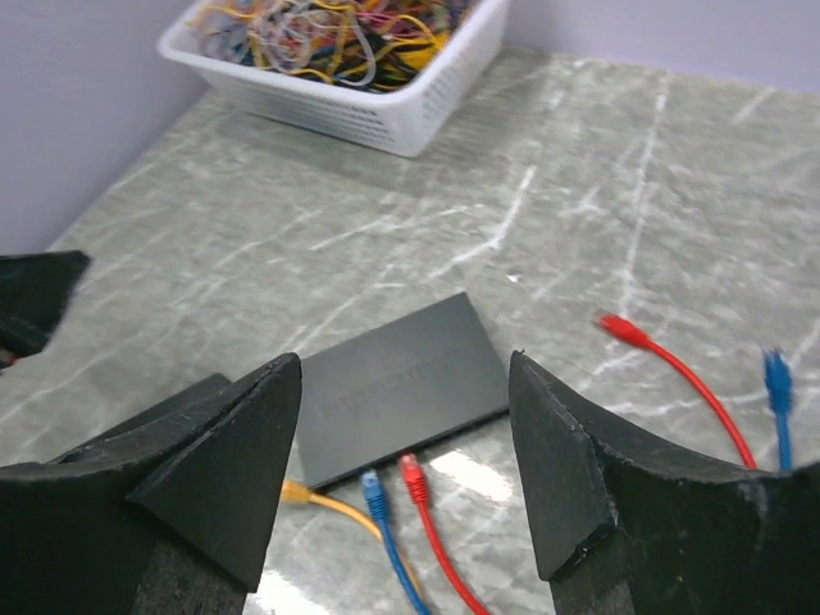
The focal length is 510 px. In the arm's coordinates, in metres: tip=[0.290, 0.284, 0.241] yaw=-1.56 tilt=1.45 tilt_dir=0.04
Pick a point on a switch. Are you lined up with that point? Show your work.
Switch: pixel (404, 385)
Spot straight below the gripper: (493, 511)
Offset right in the image ≈ -0.054 m
Offset up in the image ≈ 0.084 m
Image right, in the arm's axes = (cos(yaw), sin(yaw)) = (cos(-1.56), sin(-1.56)) = (0.011, -1.000)
Image up, in the arm's axes = (-sin(yaw), cos(yaw)) = (1.000, 0.011)
Move = offset right × image right + offset up × image up = -0.054 × (0.011, -1.000) + 0.084 × (1.000, 0.011) = (0.083, 0.055) m
Target = tip + move = (0.290, 0.284) + (0.083, 0.055) = (0.373, 0.339) m
Length of the move = √(0.083² + 0.055²) = 0.100 m
Lined up (within 0.02 m)? 0.100 ≥ 0.02, so no
